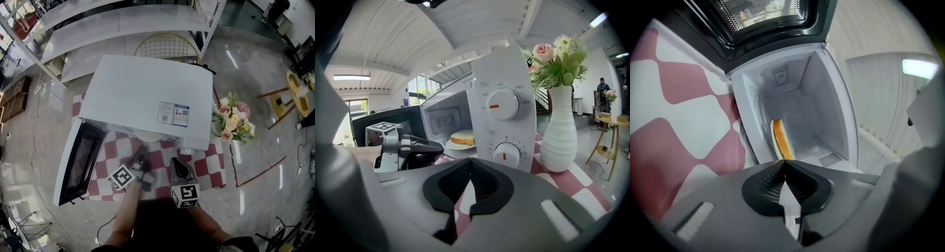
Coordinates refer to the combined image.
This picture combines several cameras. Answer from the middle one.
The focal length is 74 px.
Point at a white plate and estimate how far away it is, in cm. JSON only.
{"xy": [454, 145], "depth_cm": 24.6}
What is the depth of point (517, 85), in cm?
7.8
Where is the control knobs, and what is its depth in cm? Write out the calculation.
Location: (503, 104)
Opposite edges: (486, 104), (519, 104)
Apparent size = 519 - 486 = 33 px
True size ≈ 3.8 cm
Depth = focal length × true size / apparent size = 74 × 3.8 / 33 = 8.5 cm
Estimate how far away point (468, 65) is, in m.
1.247
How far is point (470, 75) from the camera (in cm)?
14.5
